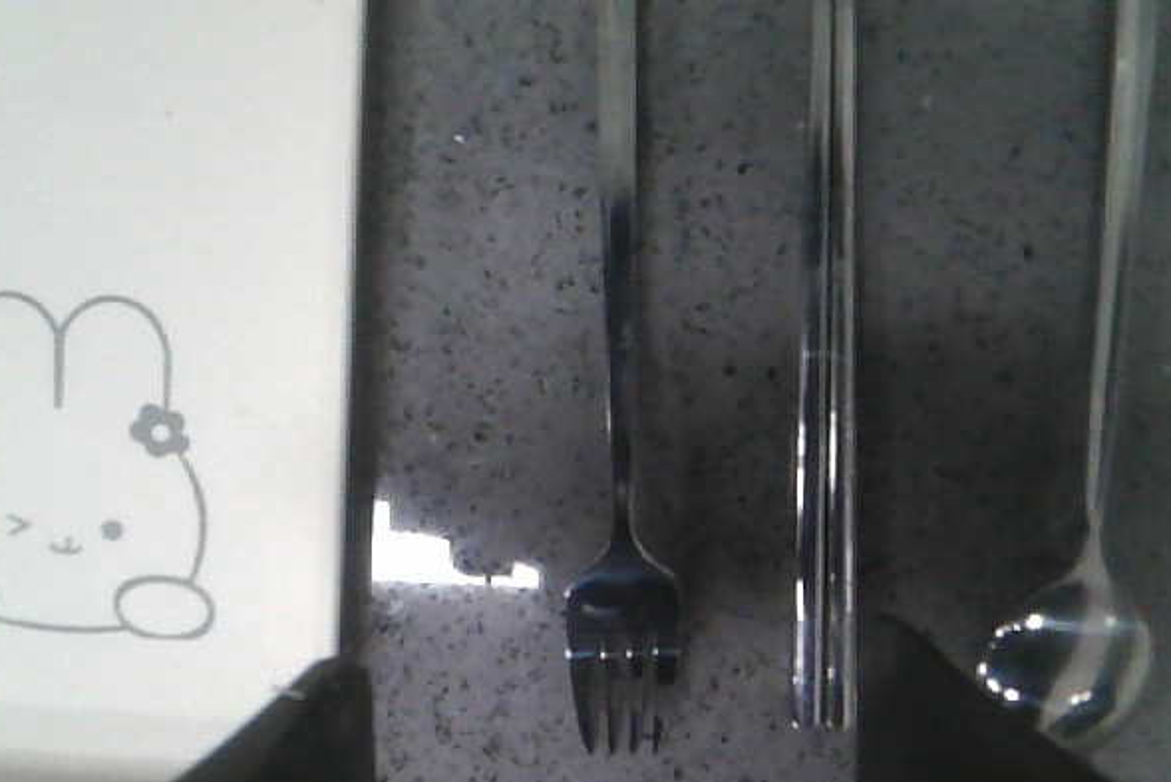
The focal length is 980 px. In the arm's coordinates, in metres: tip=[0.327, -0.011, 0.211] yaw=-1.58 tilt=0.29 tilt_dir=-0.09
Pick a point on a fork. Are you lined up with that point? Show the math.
Fork: pixel (625, 601)
Going straight down, the gripper lands at: (614, 575)
Gap right in the picture ≈ 0.002 m
Gap up in the picture ≈ -0.005 m
Picture right, in the arm's axes = (cos(yaw), sin(yaw)) = (cos(-1.58), sin(-1.58)) = (-0.009, -1.000)
Picture up, in the arm's axes = (-sin(yaw), cos(yaw)) = (1.000, -0.009)
Move = gap right × picture right + gap up × picture up = 0.002 × (-0.009, -1.000) + (-0.005) × (1.000, -0.009) = (-0.005, -0.002) m
New position = tip + move = (0.327, -0.011) + (-0.005, -0.002) = (0.322, -0.013) m
Distance to move = √((-0.005)² + (-0.002)²) = 0.005 m
Lined up (within 0.02 m)? 0.005 < 0.02, so yes
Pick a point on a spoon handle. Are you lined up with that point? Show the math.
Spoon handle: pixel (1112, 303)
Going straight down, the gripper lands at: (614, 575)
Gap right in the picture ≈ 0.105 m
Gap up in the picture ≈ 0.055 m
Picture right, in the arm's axes = (cos(yaw), sin(yaw)) = (cos(-1.58), sin(-1.58)) = (-0.009, -1.000)
Picture up, in the arm's axes = (-sin(yaw), cos(yaw)) = (1.000, -0.009)
Move = gap right × picture right + gap up × picture up = 0.105 × (-0.009, -1.000) + 0.055 × (1.000, -0.009) = (0.054, -0.105) m
New position = tip + move = (0.327, -0.011) + (0.054, -0.105) = (0.381, -0.116) m
Distance to move = √(0.054² + (-0.105)²) = 0.118 m
Lined up (within 0.02 m)? 0.118 ≥ 0.02, so no
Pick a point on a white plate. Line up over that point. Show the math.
White plate: pixel (166, 140)
Going straight down, the gripper lands at: (614, 575)
Gap right in the picture ≈ -0.090 m
Gap up in the picture ≈ 0.092 m
Picture right, in the arm's axes = (cos(yaw), sin(yaw)) = (cos(-1.58), sin(-1.58)) = (-0.009, -1.000)
Picture up, in the arm's axes = (-sin(yaw), cos(yaw)) = (1.000, -0.009)
Move = gap right × picture right + gap up × picture up = -0.090 × (-0.009, -1.000) + 0.092 × (1.000, -0.009) = (0.093, 0.089) m
New position = tip + move = (0.327, -0.011) + (0.093, 0.089) = (0.420, 0.078) m
Distance to move = √(0.093² + 0.089²) = 0.129 m
Already lined up (within 0.02 m)? 0.129 ≥ 0.02, so no
